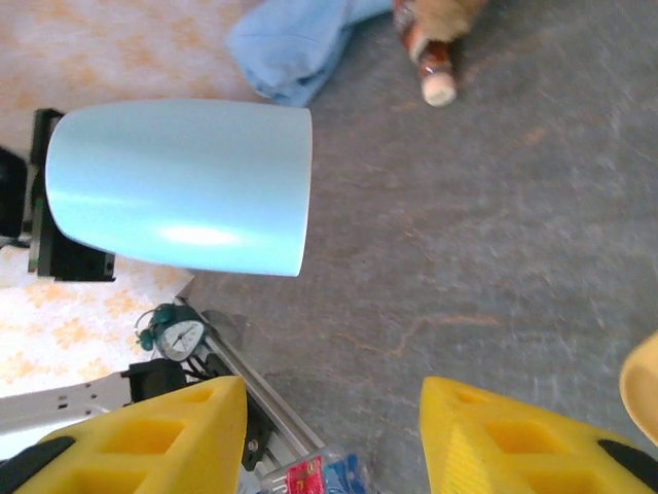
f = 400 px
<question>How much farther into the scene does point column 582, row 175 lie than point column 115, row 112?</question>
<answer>Depth-wise, point column 582, row 175 exceeds point column 115, row 112 by 15.0 centimeters.</answer>
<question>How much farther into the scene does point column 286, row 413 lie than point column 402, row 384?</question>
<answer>Depth-wise, point column 286, row 413 exceeds point column 402, row 384 by 10.7 centimeters.</answer>
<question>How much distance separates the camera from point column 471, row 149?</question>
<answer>Point column 471, row 149 appears at a camera distance of 40.0 centimeters.</answer>
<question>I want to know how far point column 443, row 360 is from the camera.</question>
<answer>The z-distance from the camera to point column 443, row 360 is 36.4 centimeters.</answer>
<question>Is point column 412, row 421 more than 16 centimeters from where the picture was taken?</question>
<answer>Yes.</answer>
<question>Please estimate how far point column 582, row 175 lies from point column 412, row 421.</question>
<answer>The vector from point column 582, row 175 to point column 412, row 421 has a length of 25.8 centimeters.</answer>
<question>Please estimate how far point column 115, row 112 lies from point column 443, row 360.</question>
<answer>Point column 115, row 112 and point column 443, row 360 are 31.8 centimeters apart.</answer>
